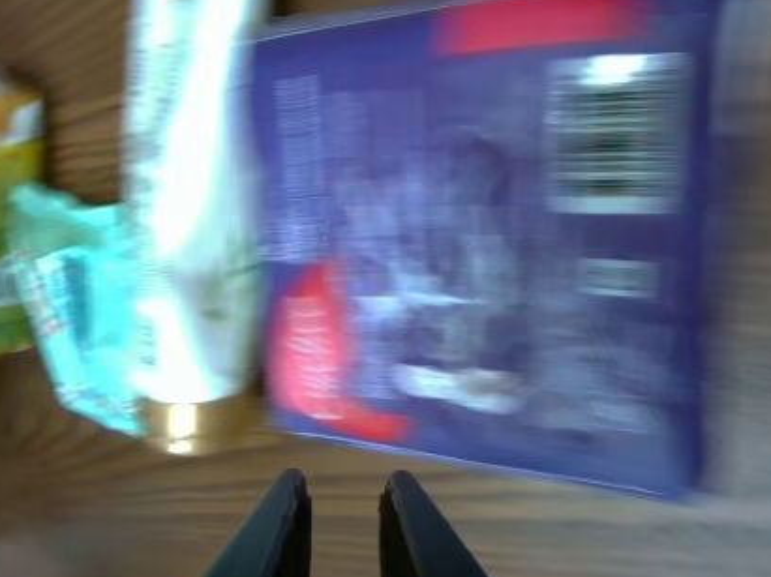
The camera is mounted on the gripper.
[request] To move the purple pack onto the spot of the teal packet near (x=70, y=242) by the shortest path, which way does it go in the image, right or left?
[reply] Left
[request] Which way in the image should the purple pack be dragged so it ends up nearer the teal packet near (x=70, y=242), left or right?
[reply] Left
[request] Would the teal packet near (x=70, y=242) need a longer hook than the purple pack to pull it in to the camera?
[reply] Yes
